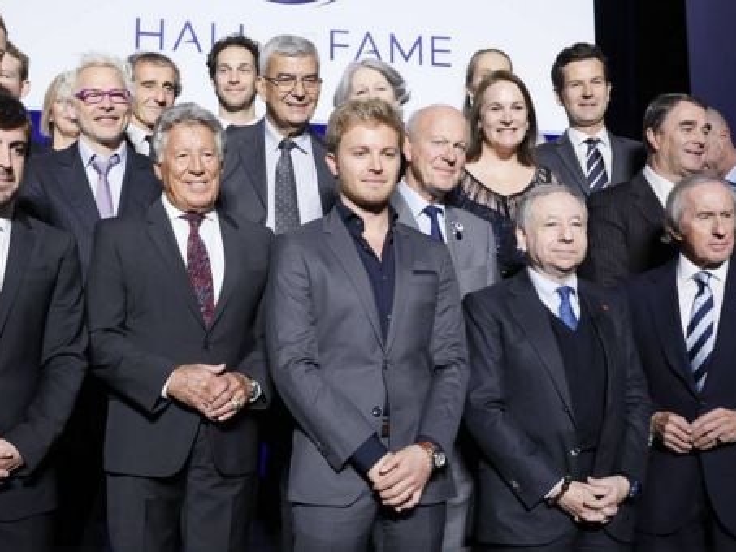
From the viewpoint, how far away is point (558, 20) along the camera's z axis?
5714mm

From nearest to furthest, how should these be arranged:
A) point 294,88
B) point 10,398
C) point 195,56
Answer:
point 10,398
point 294,88
point 195,56

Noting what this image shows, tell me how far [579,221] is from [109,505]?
1.44 meters

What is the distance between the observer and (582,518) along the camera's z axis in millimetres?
3086

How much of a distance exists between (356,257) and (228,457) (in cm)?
61

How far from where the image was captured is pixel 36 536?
2.82m

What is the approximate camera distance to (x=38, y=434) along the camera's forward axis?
112 inches

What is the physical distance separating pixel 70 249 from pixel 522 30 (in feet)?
10.4

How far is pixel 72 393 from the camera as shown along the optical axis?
2.96 meters

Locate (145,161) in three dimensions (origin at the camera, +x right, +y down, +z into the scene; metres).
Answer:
(-0.69, -0.36, 3.83)

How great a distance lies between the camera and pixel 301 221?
3.84 meters

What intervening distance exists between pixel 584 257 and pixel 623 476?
0.66 meters

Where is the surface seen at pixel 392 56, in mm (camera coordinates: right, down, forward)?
(109, -986, 5513)

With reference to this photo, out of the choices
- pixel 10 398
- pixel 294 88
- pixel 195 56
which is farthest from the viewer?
pixel 195 56

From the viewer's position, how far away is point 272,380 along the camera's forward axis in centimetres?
319

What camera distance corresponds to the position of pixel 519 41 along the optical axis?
5.63 meters

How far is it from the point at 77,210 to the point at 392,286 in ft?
3.60

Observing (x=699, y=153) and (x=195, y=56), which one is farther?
(x=195, y=56)

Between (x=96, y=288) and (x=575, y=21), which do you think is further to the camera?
(x=575, y=21)

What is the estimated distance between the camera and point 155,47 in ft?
17.4

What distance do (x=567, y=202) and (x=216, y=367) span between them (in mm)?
1029

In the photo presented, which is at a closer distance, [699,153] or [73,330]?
[73,330]

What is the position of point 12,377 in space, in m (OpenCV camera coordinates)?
(-0.83, 0.24, 2.86)
